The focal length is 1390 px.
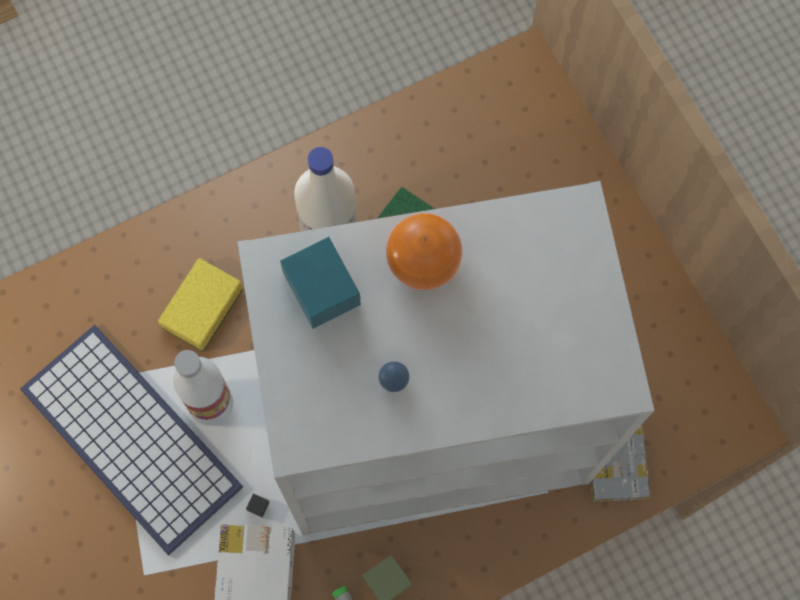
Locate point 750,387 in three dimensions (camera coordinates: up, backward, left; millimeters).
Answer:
(-118, -1871, -472)

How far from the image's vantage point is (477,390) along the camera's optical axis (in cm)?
138.5

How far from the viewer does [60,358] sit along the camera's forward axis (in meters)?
1.860

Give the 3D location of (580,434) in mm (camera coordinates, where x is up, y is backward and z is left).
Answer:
(-148, -1529, -198)

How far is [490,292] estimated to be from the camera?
1.414 m

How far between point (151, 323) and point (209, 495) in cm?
25.4

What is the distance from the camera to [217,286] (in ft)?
6.130

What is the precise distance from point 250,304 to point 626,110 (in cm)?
67.6

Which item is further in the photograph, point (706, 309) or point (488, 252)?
point (706, 309)

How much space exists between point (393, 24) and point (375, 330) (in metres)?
1.544

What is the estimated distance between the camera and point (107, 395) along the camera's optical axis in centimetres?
184.3

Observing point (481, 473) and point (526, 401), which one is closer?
point (526, 401)

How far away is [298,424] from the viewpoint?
1.374 m

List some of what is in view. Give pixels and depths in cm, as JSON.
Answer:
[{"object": "cube", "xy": [387, 580], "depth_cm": 175.1}, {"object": "box", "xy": [320, 282], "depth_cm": 137.1}]

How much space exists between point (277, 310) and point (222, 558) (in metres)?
0.467

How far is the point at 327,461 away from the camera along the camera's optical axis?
136.4 cm

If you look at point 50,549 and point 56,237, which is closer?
point 50,549

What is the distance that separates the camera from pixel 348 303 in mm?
1381
